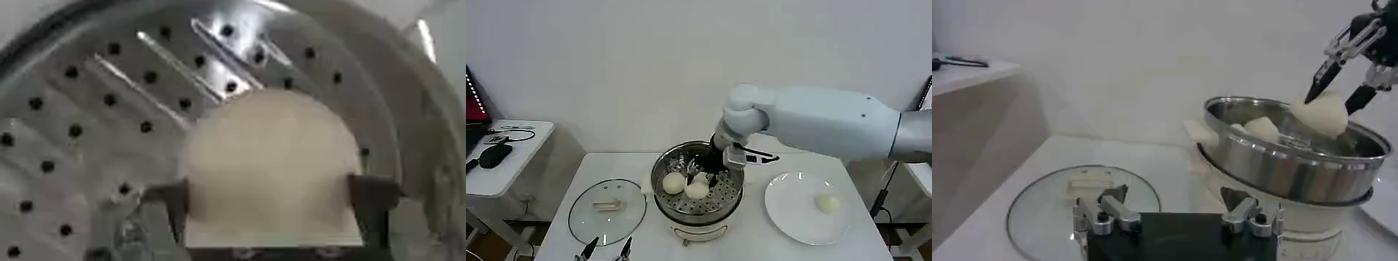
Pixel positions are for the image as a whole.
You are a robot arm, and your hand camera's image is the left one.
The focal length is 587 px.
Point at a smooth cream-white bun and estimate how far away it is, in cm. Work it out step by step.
Location: (269, 167)
Edge pixels: (180, 168), (363, 168)
Size in the image = 363 − 180 = 183 px
True size ≈ 6.5 cm
Depth = focal length × true size ÷ size in the image = 587 × 6.5 ÷ 183 = 20.8 cm
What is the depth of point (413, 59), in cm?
28.4
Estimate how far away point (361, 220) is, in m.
0.178
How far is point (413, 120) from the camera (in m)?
0.349
